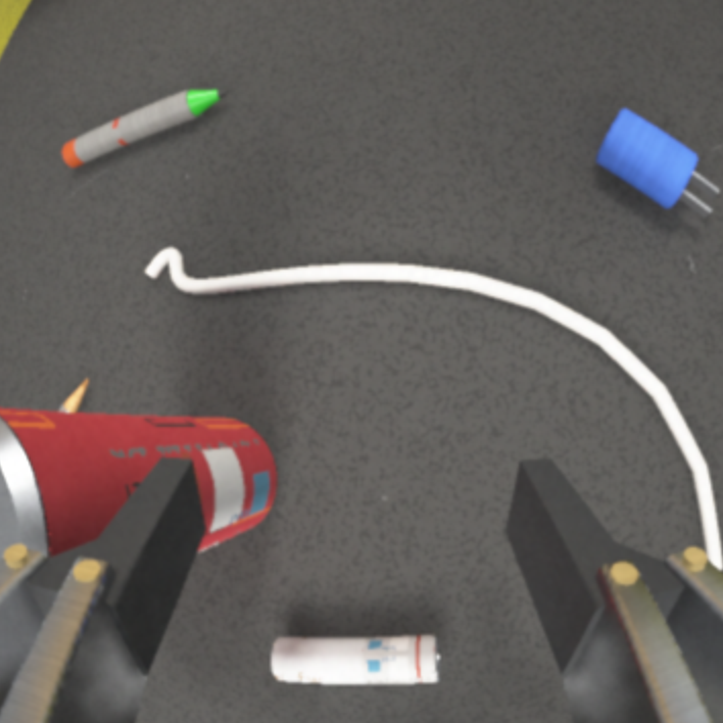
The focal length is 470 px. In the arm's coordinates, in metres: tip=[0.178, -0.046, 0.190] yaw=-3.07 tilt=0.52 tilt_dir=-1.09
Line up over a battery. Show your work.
Battery: at (358, 660)
Spot straight below the gripper: (405, 463)
Offset right in the image ≈ -0.015 m
Offset up in the image ≈ -0.083 m
Image right, in the arm's axes = (cos(yaw), sin(yaw)) = (cos(-3.07), sin(-3.07)) = (-0.997, -0.072)
Image up, in the arm's axes = (-sin(yaw), cos(yaw)) = (0.072, -0.997)
Move = offset right × image right + offset up × image up = -0.015 × (-0.997, -0.072) + (-0.083) × (0.072, -0.997) = (0.009, 0.084) m
Target = tip + move = (0.178, -0.046) + (0.009, 0.084) = (0.187, 0.038) m
Distance to move = √(0.009² + 0.084²) = 0.084 m
Lined up before moving (within 0.02 m)? 0.084 ≥ 0.02, so no
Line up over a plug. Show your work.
Plug: at (652, 162)
Spot straight below the gripper: (405, 463)
Offset right in the image ≈ 0.112 m
Offset up in the image ≈ 0.120 m
Image right, in the arm's axes = (cos(yaw), sin(yaw)) = (cos(-3.07), sin(-3.07)) = (-0.997, -0.072)
Image up, in the arm's axes = (-sin(yaw), cos(yaw)) = (0.072, -0.997)
Move = offset right × image right + offset up × image up = 0.112 × (-0.997, -0.072) + 0.120 × (0.072, -0.997) = (-0.103, -0.128) m
Target = tip + move = (0.178, -0.046) + (-0.103, -0.128) = (0.075, -0.174) m
Distance to move = √((-0.103)² + (-0.128)²) = 0.164 m
Lined up before moving (within 0.02 m)? 0.164 ≥ 0.02, so no
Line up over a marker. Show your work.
Marker: at (139, 125)
Spot straight below the gripper: (405, 463)
Offset right in the image ≈ -0.149 m
Offset up in the image ≈ 0.183 m
Image right, in the arm's axes = (cos(yaw), sin(yaw)) = (cos(-3.07), sin(-3.07)) = (-0.997, -0.072)
Image up, in the arm's axes = (-sin(yaw), cos(yaw)) = (0.072, -0.997)
Move = offset right × image right + offset up × image up = -0.149 × (-0.997, -0.072) + 0.183 × (0.072, -0.997) = (0.162, -0.172) m
Target = tip + move = (0.178, -0.046) + (0.162, -0.172) = (0.340, -0.218) m
Distance to move = √(0.162² + (-0.172)²) = 0.236 m
Lined up before moving (within 0.02 m)? 0.236 ≥ 0.02, so no
